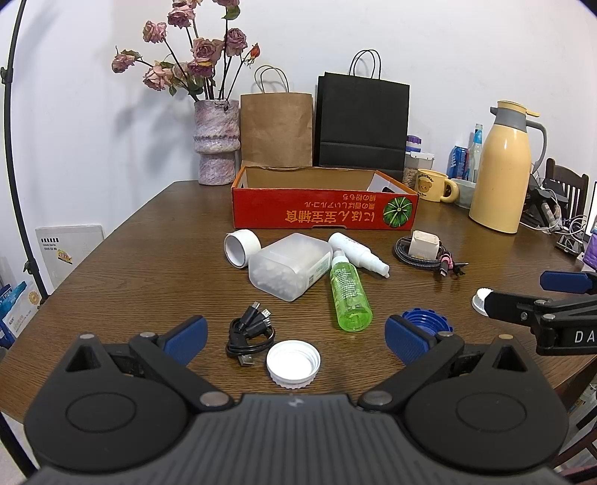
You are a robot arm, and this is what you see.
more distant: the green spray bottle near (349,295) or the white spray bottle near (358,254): white spray bottle
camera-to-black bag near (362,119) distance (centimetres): 68.7
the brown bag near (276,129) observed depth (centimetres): 72.6
